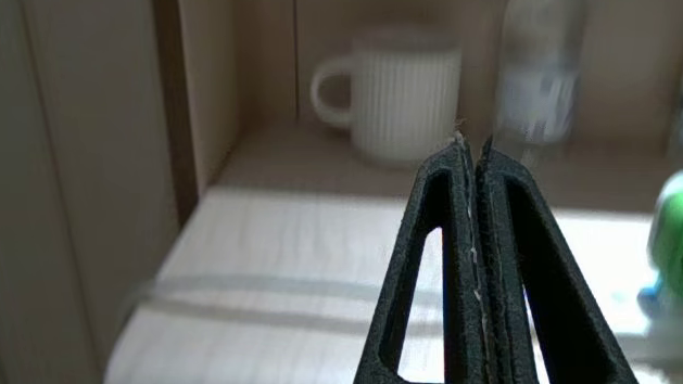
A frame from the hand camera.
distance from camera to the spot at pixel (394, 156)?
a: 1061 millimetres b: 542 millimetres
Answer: b
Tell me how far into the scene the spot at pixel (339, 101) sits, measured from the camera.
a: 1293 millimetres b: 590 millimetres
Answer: b
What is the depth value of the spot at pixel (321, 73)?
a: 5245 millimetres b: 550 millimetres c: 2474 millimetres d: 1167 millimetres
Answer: b
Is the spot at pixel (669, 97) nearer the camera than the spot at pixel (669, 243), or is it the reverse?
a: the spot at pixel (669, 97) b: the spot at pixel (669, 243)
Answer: b
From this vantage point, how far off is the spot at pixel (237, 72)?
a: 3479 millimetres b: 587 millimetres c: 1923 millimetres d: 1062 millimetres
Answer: b
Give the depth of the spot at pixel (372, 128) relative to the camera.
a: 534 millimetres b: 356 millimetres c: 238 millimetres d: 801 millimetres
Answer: a
